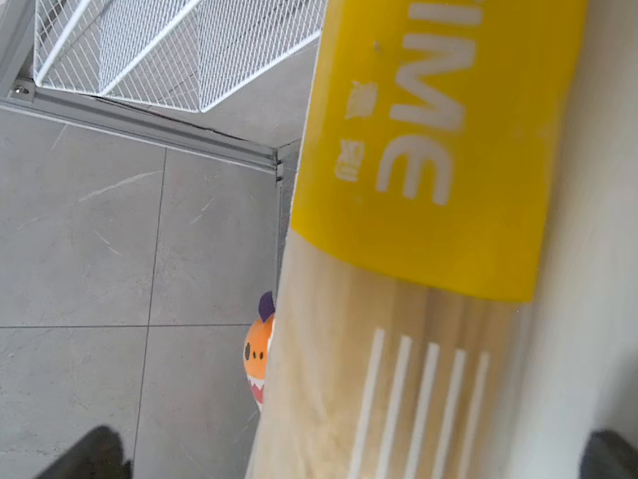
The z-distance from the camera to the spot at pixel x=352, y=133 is 10 cm.
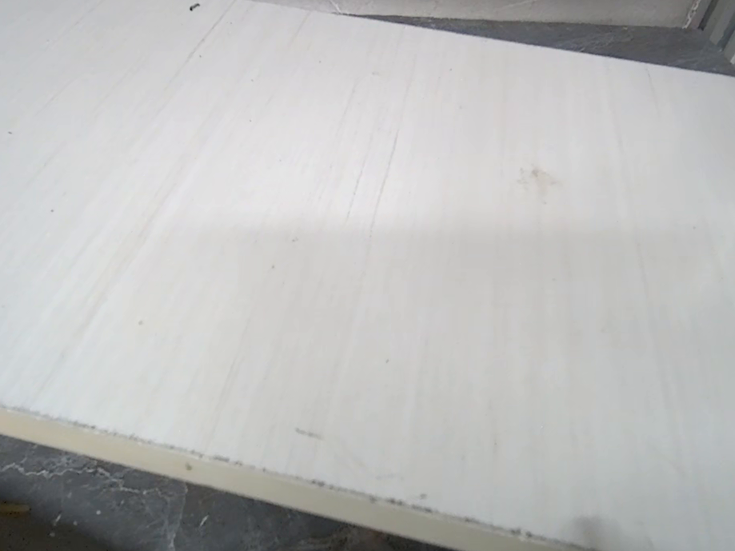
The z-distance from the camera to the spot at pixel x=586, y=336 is 14 cm.
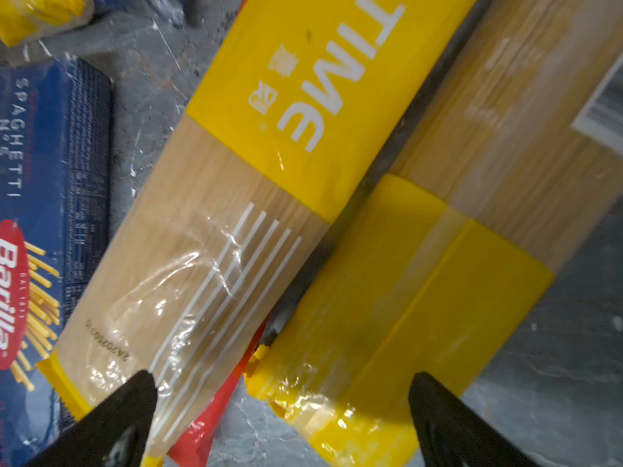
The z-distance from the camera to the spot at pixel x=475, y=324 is 12 cm.
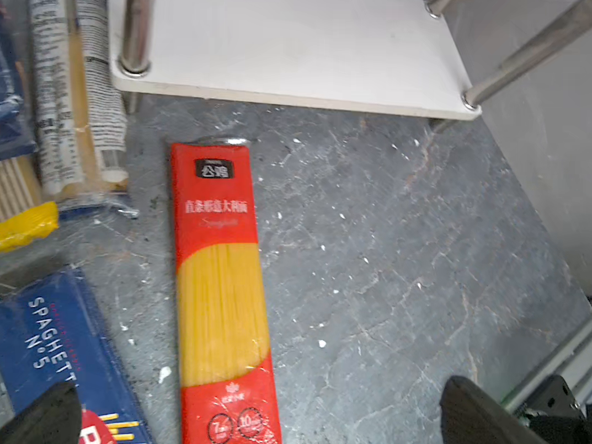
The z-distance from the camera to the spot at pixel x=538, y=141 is 67 cm.
